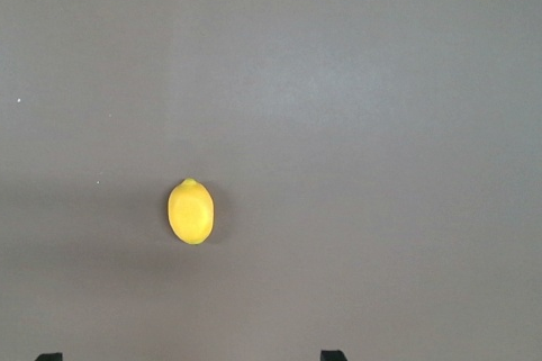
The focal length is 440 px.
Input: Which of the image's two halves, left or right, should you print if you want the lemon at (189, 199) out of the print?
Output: right
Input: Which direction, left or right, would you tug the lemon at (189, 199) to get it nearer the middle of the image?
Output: right
